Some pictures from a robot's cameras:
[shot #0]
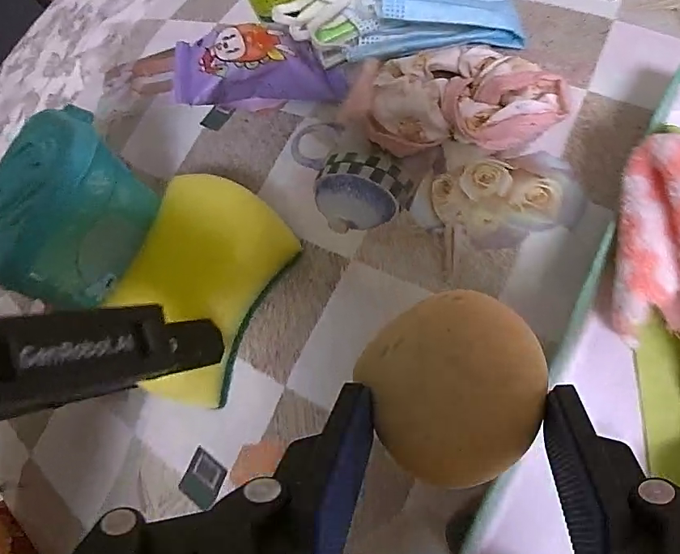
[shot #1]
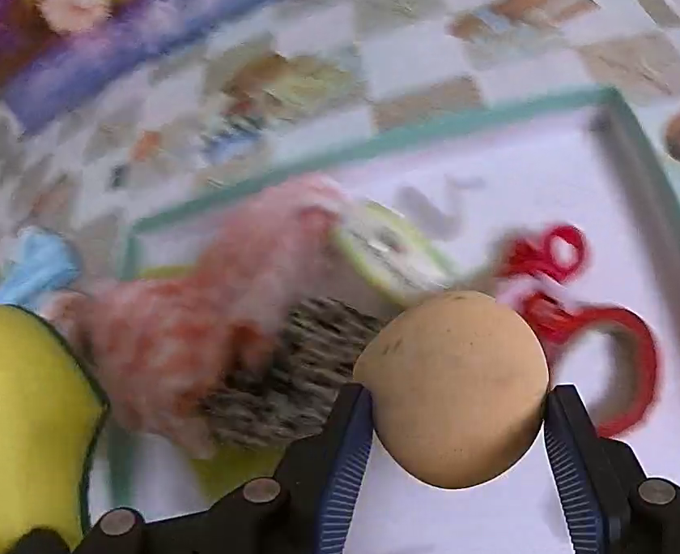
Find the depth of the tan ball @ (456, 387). 11.2 centimetres.
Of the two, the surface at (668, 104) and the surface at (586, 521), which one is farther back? The surface at (668, 104).
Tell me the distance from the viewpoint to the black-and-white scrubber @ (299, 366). 19.7 centimetres.
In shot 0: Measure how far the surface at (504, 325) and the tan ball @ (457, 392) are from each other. 2.0 centimetres.
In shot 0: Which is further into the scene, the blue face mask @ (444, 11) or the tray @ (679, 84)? The blue face mask.
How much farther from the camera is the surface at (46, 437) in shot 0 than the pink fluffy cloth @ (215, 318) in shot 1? 3.3 centimetres.
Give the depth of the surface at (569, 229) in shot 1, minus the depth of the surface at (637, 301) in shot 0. 5.5 centimetres.
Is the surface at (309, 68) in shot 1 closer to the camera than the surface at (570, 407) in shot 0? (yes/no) No.
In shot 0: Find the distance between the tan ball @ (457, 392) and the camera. 11.3 centimetres.
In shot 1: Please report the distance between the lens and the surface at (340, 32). 34.3 centimetres.
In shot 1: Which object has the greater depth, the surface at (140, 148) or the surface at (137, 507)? The surface at (140, 148).
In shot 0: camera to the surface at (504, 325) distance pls 11.5 centimetres.
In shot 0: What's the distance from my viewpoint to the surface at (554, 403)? 10.5 centimetres.
